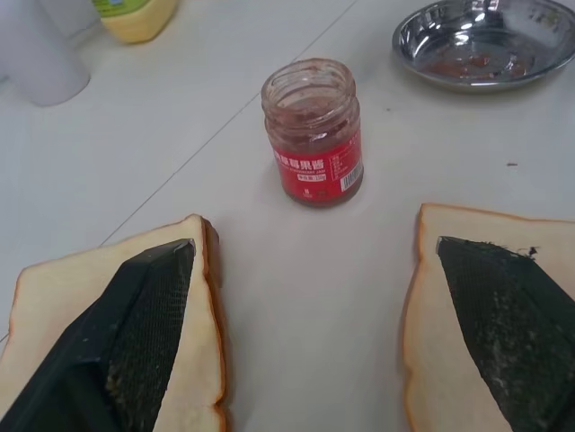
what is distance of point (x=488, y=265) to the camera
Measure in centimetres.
7.7

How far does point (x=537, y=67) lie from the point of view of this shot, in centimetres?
27.2

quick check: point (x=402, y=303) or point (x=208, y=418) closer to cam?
point (x=208, y=418)

